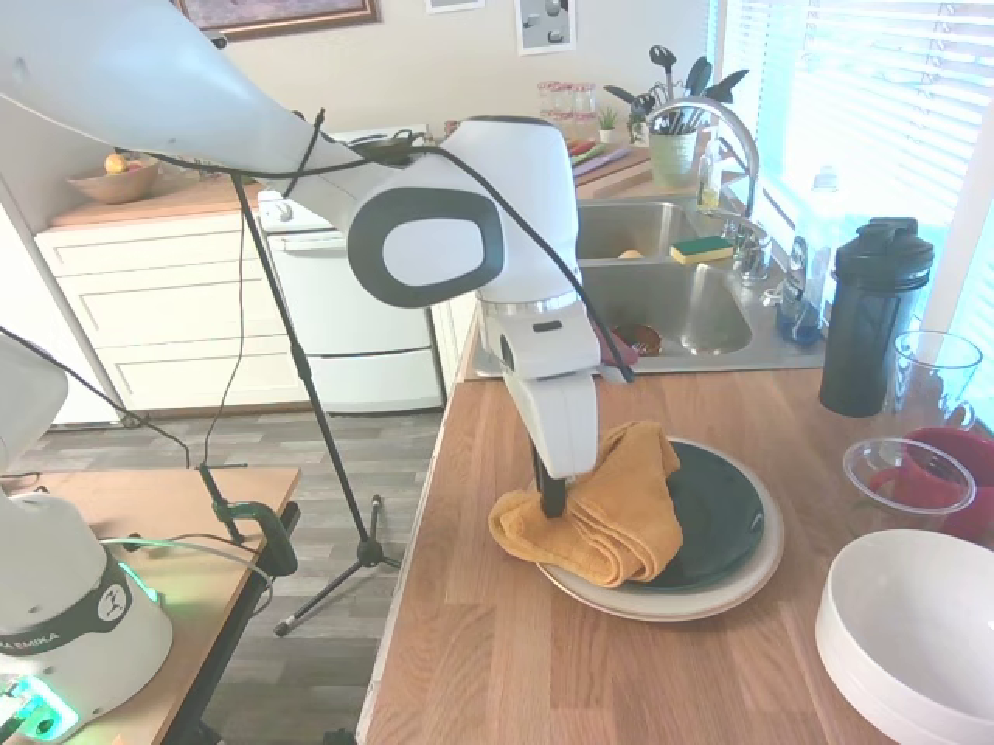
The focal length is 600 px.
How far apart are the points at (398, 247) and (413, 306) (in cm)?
4.8
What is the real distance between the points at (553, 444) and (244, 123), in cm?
33.3
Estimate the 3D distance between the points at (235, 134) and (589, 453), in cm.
35.6
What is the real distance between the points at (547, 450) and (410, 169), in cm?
22.2
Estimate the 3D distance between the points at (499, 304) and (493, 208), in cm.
7.6
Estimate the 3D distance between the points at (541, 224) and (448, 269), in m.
0.076
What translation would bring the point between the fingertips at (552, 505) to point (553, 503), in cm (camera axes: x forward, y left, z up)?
-1.0, -0.1, 0.4
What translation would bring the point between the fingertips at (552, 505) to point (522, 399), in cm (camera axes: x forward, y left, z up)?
-5.8, 3.1, 10.4
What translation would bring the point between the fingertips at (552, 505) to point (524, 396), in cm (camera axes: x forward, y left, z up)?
-6.9, 3.0, 10.7
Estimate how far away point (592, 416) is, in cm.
43.4
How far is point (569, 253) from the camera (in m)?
0.458
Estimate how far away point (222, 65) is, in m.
0.413
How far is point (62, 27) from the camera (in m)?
0.324
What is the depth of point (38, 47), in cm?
32.5
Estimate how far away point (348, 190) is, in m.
0.504
